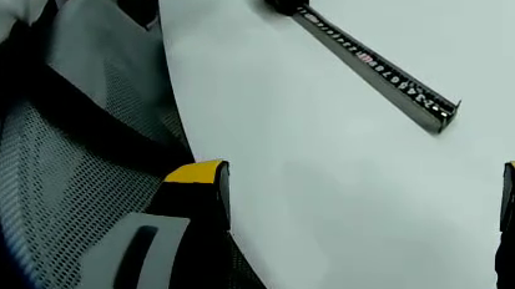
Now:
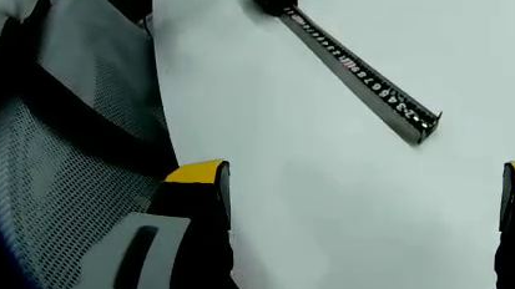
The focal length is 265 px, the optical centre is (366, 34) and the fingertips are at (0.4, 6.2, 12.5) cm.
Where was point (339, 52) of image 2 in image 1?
[356, 48]
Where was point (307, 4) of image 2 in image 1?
[318, 2]
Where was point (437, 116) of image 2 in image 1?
[455, 105]
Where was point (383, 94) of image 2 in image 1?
[402, 86]
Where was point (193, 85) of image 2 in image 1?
[202, 85]
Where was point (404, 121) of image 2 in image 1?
[424, 111]
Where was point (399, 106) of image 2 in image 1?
[418, 97]
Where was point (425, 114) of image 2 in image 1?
[444, 104]
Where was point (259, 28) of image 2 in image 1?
[271, 27]
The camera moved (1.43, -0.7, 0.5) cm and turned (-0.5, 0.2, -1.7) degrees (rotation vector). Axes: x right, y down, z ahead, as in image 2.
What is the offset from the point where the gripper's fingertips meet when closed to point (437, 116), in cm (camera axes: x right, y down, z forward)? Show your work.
Same point in image 1: (455, 105)
Lens distortion: too large to triangulate
Estimated depth ≈ 20.0 cm
Right of the camera ≈ 5.6 cm
Down from the camera ≈ 6.6 cm
Offset = (right, down, depth) − fingertips = (5.6, 6.6, 20.0) − (0.4, 6.2, 12.5) = (5.2, 0.4, 7.5) cm
Between the fingers? no
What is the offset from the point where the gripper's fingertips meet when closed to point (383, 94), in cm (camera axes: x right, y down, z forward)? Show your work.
Same point in image 1: (402, 86)
Lens distortion: too large to triangulate
Estimated depth ≈ 22.3 cm
Right of the camera = (x − centre x) × depth ÷ focal length = (383 − 366) × 22.3 ÷ 265 = 1.4 cm
Down from the camera = (y − centre y) × depth ÷ focal length = (94 − 34) × 22.3 ÷ 265 = 5.0 cm
Offset = (right, down, depth) − fingertips = (1.4, 5.0, 22.3) − (0.4, 6.2, 12.5) = (1.0, -1.2, 9.8) cm
Between the fingers? no
